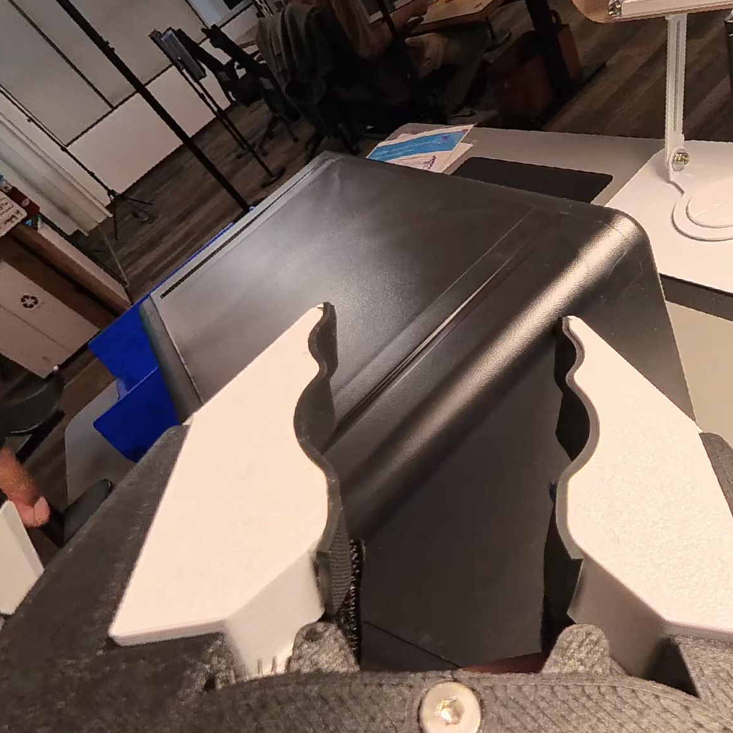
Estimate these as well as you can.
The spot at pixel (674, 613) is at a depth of 2 in.
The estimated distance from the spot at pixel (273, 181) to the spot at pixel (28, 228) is 75 in.
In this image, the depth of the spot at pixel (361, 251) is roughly 9 in.
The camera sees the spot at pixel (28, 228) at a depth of 107 in.
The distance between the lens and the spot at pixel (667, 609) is 2 in.
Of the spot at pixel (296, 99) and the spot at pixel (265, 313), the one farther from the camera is the spot at pixel (296, 99).
